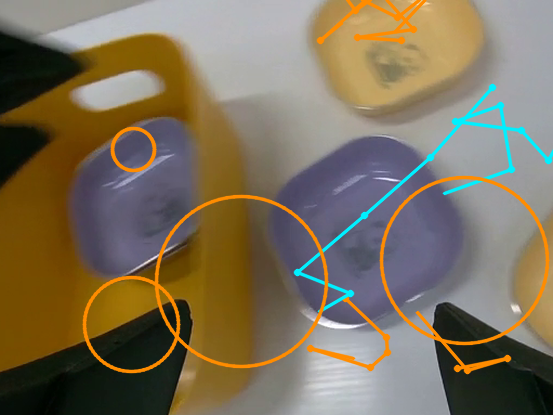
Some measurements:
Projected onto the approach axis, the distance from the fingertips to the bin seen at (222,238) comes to 13.3 cm.
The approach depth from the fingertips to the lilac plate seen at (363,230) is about 17.6 cm.
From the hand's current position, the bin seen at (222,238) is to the left.
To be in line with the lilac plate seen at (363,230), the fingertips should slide 3.6 cm to the right.
